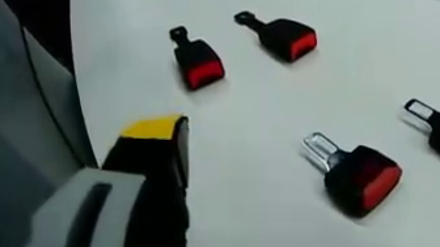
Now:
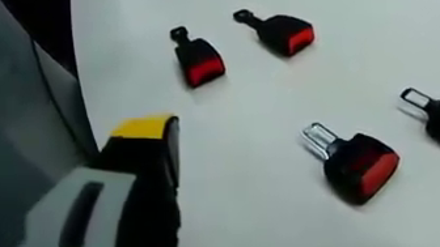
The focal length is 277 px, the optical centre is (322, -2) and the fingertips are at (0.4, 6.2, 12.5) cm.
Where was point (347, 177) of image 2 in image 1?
[348, 189]
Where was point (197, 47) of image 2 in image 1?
[196, 49]
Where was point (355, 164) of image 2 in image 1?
[357, 176]
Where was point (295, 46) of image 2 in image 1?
[297, 51]
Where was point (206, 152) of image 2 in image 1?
[204, 158]
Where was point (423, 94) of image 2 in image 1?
[427, 106]
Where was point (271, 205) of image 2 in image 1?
[270, 216]
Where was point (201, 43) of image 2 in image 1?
[200, 45]
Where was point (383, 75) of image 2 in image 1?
[385, 83]
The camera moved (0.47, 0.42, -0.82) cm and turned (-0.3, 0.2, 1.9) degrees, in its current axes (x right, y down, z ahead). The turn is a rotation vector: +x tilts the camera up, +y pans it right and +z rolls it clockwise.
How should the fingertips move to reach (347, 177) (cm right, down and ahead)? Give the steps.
Match in image 1: (348, 189)
Lens distortion: too large to triangulate
Estimated depth ≈ 17.4 cm
Right of the camera ≈ 1.9 cm
Down from the camera ≈ 13.3 cm
From the fingertips = (right, down, depth) − fingertips = (1.9, 13.3, 17.4) − (0.4, 6.2, 12.5) = (1.5, 7.1, 4.9) cm
Between the fingers? no
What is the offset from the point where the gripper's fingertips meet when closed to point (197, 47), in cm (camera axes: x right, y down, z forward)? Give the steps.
Match in image 1: (196, 49)
Lens distortion: too large to triangulate
Estimated depth ≈ 32.2 cm
Right of the camera ≈ -15.9 cm
Down from the camera ≈ 6.3 cm
From the fingertips = (right, down, depth) − fingertips = (-15.9, 6.3, 32.2) − (0.4, 6.2, 12.5) = (-16.3, 0.1, 19.7) cm
Between the fingers? no
